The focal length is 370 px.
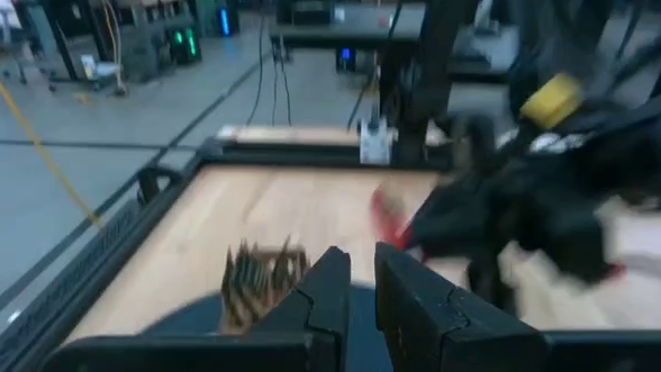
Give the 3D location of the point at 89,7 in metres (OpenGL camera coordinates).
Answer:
(-2.392, 1.773, -3.545)

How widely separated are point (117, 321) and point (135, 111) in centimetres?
336.8

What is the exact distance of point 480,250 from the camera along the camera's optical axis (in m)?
0.268

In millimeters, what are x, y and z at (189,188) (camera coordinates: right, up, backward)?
(-228, -4, -583)

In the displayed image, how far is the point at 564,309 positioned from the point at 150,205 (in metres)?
0.525

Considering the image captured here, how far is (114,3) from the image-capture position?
3.734 meters

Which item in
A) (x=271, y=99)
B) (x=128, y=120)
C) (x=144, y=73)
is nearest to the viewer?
(x=128, y=120)

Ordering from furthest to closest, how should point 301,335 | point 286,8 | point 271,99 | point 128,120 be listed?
point 271,99 → point 128,120 → point 286,8 → point 301,335

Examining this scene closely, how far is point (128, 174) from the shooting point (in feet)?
7.544

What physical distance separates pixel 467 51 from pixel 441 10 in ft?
2.060

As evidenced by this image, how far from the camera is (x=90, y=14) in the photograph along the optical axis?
3.588 meters

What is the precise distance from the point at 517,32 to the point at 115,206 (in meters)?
2.199

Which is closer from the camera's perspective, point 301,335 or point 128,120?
point 301,335

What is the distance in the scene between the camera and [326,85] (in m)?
3.759

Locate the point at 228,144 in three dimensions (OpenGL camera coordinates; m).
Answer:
(-0.191, 0.078, -0.680)

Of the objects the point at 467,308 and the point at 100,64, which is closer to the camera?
the point at 467,308

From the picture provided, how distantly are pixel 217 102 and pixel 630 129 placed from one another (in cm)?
348.1

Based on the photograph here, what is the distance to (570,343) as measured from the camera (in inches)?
1.35

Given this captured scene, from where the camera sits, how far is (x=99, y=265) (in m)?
0.410

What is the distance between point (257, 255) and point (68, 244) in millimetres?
1850

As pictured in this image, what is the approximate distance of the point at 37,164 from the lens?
7.943 ft

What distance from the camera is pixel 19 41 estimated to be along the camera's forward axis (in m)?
4.063

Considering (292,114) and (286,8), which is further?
(292,114)
